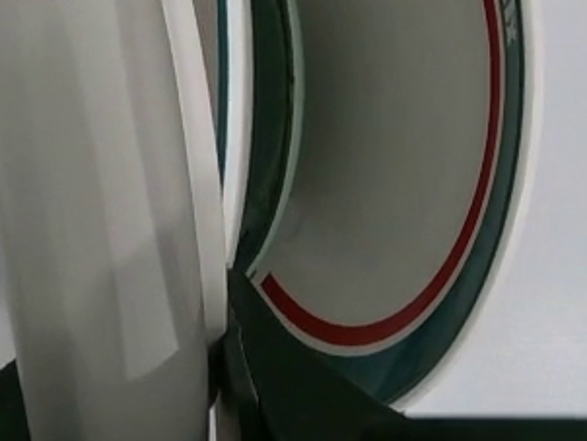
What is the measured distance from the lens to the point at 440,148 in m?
0.196

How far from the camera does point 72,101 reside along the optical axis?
2.54 inches

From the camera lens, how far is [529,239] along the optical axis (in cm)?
40.3

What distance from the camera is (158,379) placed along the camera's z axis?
0.077 m

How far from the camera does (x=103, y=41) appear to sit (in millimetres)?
66

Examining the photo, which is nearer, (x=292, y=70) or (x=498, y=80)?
(x=498, y=80)

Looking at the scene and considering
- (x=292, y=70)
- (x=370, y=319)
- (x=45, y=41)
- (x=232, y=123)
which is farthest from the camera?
(x=370, y=319)

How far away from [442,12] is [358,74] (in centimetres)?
4.2

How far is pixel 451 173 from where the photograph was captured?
0.191m

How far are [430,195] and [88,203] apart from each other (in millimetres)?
144

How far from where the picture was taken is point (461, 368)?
1.344ft

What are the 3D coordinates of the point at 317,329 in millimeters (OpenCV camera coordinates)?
(7, 34, 250)

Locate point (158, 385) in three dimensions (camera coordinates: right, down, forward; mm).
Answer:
(-14, 17, 77)

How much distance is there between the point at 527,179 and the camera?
0.532 ft

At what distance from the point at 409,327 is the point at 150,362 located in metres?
0.137

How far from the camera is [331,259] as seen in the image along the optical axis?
0.245 meters

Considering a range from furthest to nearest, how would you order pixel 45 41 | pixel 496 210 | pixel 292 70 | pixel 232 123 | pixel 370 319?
pixel 370 319 > pixel 292 70 > pixel 496 210 > pixel 232 123 > pixel 45 41

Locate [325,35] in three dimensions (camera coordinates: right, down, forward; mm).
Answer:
(10, -58, 240)

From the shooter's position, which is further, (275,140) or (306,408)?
(275,140)

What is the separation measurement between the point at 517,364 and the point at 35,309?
382mm

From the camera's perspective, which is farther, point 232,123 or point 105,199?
point 232,123

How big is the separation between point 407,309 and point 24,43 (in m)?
0.160
